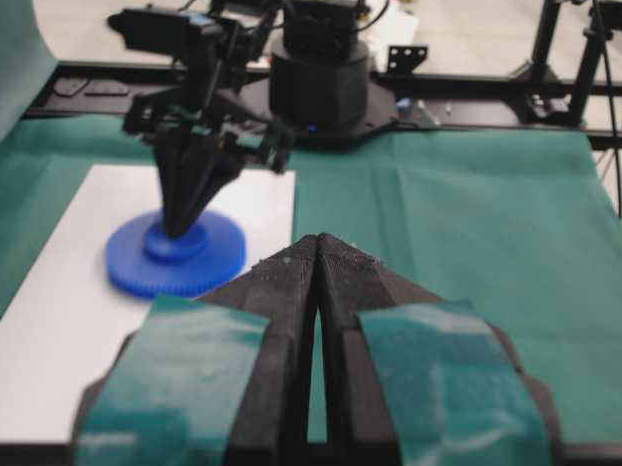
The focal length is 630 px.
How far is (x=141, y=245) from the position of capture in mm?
533

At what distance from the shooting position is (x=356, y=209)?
2.045 feet

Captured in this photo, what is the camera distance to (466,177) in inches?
27.17

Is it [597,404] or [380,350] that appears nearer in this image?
[380,350]

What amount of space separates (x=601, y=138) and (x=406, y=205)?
0.313 meters

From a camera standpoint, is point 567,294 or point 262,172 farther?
point 262,172

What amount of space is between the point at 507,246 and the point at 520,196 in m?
0.100

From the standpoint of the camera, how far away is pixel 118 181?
645 mm

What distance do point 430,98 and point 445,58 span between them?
2.462 metres

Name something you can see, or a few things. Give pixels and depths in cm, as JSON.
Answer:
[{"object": "small gear", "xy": [219, 259], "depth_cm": 52.3}]

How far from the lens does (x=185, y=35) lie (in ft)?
1.494

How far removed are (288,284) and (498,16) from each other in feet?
13.658

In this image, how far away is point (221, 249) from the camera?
21.01 inches

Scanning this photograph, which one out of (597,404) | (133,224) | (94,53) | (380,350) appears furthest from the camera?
(94,53)

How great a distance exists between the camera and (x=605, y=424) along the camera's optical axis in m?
0.415

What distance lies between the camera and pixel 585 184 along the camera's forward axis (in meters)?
0.687

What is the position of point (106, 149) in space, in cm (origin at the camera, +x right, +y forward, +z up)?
(-22.8, 69.9, 9.3)

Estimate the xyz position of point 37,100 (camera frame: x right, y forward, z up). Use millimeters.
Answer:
(-356, 815, 173)
